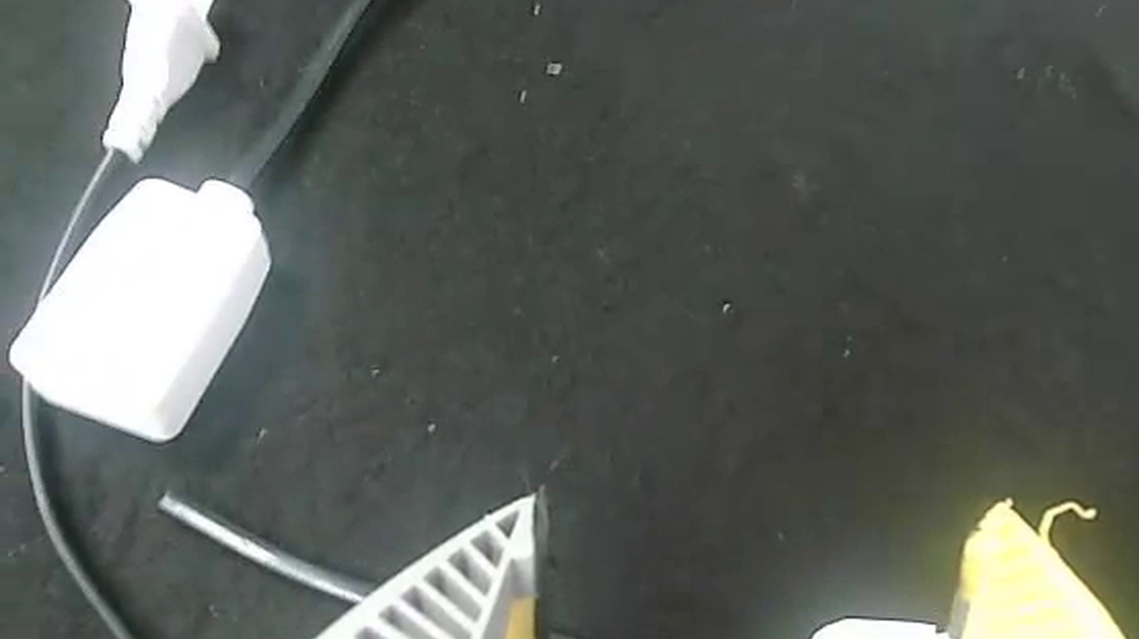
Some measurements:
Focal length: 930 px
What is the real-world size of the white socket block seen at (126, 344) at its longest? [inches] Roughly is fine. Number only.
2

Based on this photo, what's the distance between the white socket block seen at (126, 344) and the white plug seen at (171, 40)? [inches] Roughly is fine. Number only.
3

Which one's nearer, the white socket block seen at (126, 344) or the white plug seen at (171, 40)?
white socket block

